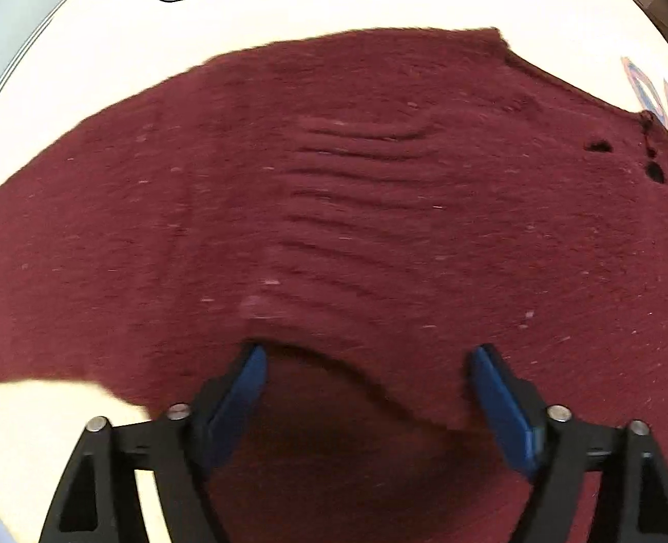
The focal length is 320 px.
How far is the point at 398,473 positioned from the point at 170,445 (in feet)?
0.25

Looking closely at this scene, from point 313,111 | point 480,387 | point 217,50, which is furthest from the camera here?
point 217,50

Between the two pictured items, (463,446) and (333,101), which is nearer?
(463,446)

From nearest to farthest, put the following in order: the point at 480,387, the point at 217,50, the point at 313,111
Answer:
the point at 480,387 < the point at 313,111 < the point at 217,50

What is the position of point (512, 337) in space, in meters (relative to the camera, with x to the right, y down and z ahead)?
(0.065, 0.025, 0.100)

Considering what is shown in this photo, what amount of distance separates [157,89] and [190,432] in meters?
0.16

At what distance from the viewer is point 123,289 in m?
0.11

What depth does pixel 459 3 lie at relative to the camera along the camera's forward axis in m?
0.14

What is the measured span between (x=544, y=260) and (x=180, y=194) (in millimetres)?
147

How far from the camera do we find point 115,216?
0.11m

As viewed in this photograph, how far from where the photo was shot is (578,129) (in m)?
0.11

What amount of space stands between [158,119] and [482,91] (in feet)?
0.50

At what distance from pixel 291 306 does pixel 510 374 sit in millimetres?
72

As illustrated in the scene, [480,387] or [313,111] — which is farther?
[313,111]

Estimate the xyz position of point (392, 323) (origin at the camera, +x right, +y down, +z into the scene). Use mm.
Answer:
(19, 17, 101)

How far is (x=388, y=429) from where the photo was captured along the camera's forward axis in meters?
0.10

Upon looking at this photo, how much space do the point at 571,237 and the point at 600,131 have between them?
2.92 inches

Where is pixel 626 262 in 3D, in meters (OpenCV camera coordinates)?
(0.139, -0.003, 0.102)

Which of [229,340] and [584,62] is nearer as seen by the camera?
[229,340]

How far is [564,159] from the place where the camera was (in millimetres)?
107

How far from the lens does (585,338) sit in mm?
98

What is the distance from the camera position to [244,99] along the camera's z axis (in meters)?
0.12

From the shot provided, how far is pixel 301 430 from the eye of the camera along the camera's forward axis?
9.8cm
